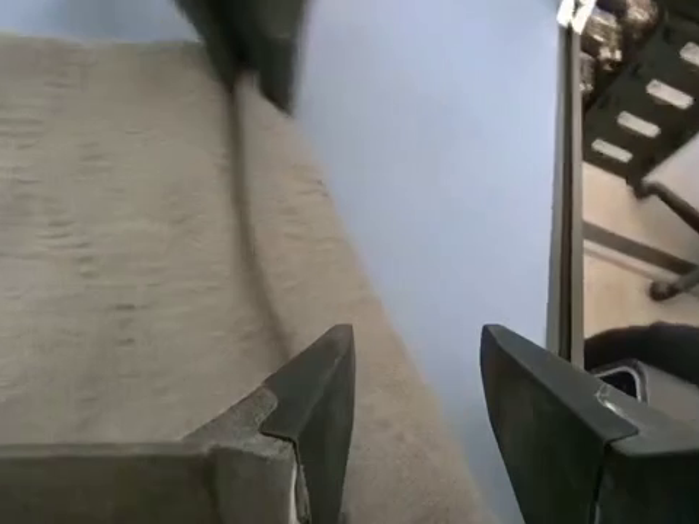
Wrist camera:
From the fingertips, how far forward (along the gripper axis) is the cloth at (219, 277)? No need to be exact. Reply in plain English.

The remaining forward travel before the fingers are even with the cloth at (219, 277) is 6 cm.

Figure out whether the cloth at (219, 277) lies left or right of the hand. Reply in plain English.

The lateral correction needed for the cloth at (219, 277) is to the left.

